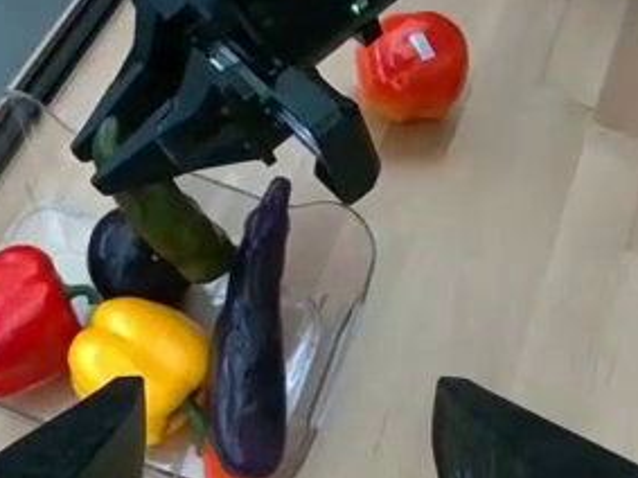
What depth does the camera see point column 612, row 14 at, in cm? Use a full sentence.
The depth of point column 612, row 14 is 65.4 centimetres.
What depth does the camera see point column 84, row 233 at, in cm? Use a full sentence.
The depth of point column 84, row 233 is 49.4 centimetres.
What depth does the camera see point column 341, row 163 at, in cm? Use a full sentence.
The depth of point column 341, row 163 is 28.9 centimetres.
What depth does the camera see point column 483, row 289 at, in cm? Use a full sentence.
The depth of point column 483, row 289 is 51.5 centimetres.
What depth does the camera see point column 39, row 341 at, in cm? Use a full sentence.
The depth of point column 39, row 341 is 39.6 centimetres.
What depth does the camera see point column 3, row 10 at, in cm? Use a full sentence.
The depth of point column 3, row 10 is 167.9 centimetres.
